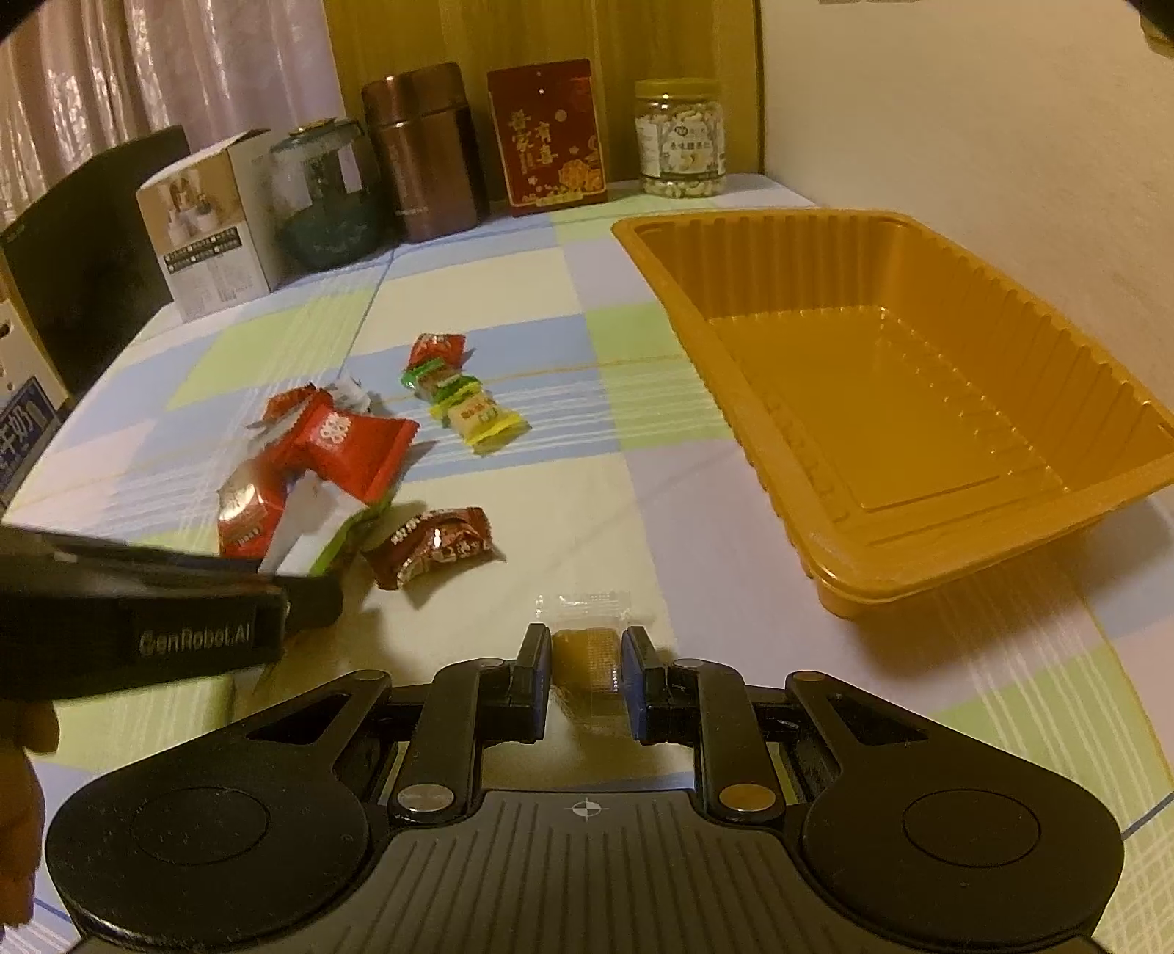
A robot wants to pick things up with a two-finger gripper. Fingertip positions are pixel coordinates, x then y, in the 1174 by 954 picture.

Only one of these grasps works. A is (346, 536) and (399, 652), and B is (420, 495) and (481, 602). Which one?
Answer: B

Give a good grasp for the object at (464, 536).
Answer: [[391, 507], [464, 610]]

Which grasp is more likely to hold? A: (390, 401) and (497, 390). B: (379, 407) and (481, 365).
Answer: B

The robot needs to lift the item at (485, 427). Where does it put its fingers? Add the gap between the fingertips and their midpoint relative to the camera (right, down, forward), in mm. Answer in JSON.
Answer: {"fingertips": [[387, 419], [517, 372]], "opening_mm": 76, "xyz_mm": [-72, -62, 289]}

